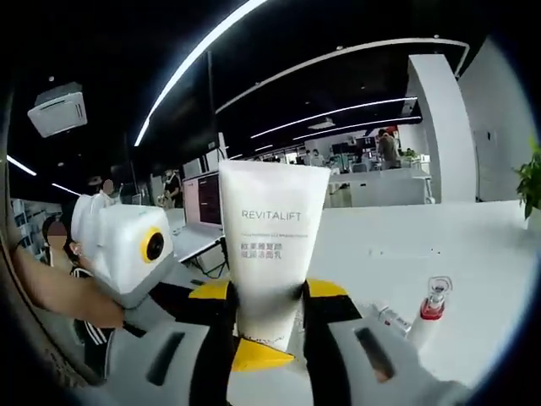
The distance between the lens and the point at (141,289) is 9.3 centimetres.
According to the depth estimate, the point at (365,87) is 281.9 centimetres from the camera.
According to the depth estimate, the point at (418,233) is 52.1 centimetres from the camera.
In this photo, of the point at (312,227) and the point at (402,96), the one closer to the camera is the point at (312,227).
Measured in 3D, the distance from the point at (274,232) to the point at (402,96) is 509.2 centimetres.
